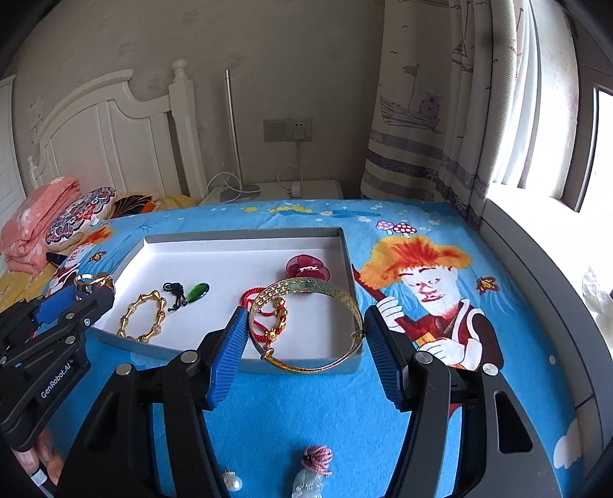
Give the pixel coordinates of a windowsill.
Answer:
(544, 245)

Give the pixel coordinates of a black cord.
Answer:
(177, 293)

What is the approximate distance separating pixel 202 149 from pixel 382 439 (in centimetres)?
101.1

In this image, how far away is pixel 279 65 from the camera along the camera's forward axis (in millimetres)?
642

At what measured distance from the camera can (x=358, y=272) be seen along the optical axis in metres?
0.272

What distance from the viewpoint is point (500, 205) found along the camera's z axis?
27.3cm

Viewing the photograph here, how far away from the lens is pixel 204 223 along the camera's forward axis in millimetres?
368

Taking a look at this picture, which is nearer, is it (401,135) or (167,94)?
(401,135)

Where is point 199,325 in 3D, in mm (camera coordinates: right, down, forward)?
(-109, 72, 212)

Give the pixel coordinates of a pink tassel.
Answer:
(317, 457)

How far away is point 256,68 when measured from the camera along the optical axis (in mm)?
645

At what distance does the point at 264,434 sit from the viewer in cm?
13.5

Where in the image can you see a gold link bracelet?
[142,318]

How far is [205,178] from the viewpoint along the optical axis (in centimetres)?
89.5

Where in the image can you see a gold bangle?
(307, 326)

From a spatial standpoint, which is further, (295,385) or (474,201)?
(474,201)

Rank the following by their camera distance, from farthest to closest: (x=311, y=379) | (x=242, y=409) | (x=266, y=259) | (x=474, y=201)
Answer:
(x=474, y=201)
(x=266, y=259)
(x=311, y=379)
(x=242, y=409)

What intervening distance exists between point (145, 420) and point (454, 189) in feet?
1.698

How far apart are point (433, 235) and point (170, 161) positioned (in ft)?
3.173

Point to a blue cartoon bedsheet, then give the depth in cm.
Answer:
(422,230), 34.0 cm

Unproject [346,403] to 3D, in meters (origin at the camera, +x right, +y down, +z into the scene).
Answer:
(0.030, 0.116, 0.154)

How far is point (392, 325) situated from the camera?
211 mm

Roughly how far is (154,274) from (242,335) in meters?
0.246
